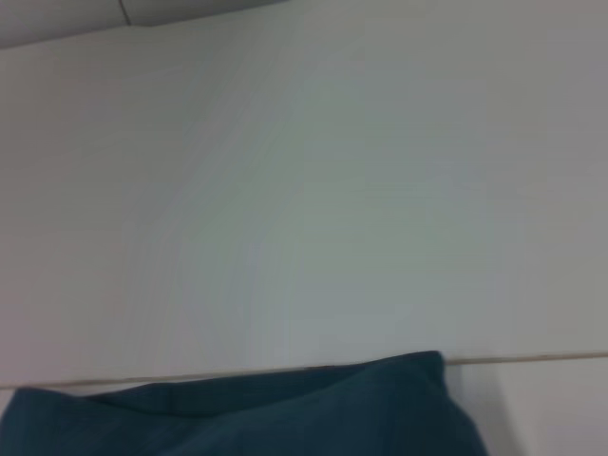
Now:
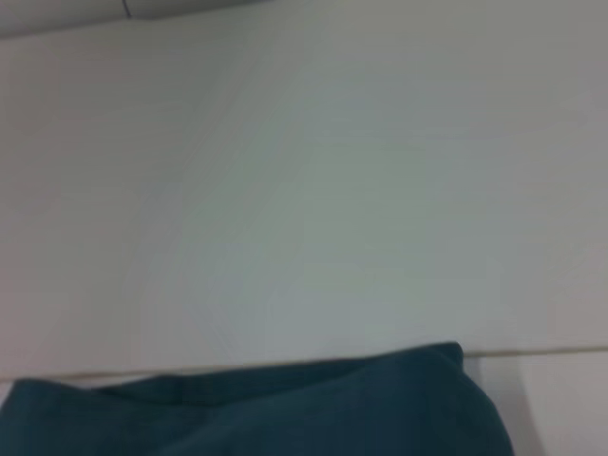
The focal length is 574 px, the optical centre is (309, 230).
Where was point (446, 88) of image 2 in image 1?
[438, 93]
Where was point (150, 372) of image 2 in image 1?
[145, 380]
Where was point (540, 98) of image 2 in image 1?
[530, 102]
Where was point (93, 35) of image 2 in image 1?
[94, 42]
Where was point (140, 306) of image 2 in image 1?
[136, 315]
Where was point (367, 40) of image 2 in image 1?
[362, 44]
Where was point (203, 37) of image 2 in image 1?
[202, 43]
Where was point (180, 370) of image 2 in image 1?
[173, 378]
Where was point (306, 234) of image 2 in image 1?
[298, 241]
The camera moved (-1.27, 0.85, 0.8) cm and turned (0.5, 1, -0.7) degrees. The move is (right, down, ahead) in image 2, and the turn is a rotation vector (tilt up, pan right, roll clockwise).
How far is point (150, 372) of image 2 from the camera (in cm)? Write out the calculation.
Match in image 1: (145, 380)
Lens distortion: small
With the camera's turn undone = (145, 380) rotated by (-0.5, -1, 0.7) degrees = (132, 384)
Shift in x = 132 - 150 = -18 px
Pixels from centre = 132 - 309 = -177 px
Depth = (focal length · move right - pixels from centre · move ahead) / shift = (574 · (-1.27) - (-177) · 0.8) / (-18) = (-728.98 - (-141.6)) / (-18) = -587.38 / (-18) = 32.6 cm
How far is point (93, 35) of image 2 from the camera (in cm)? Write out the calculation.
Match in image 1: (94, 42)
Lens distortion: small
With the camera's turn undone = (94, 42) rotated by (-0.5, -1, 0.7) degrees = (85, 44)
Shift in y = 44 - 35 = 9 px, too small to triangulate
Estimated depth ≈ 78.1 cm
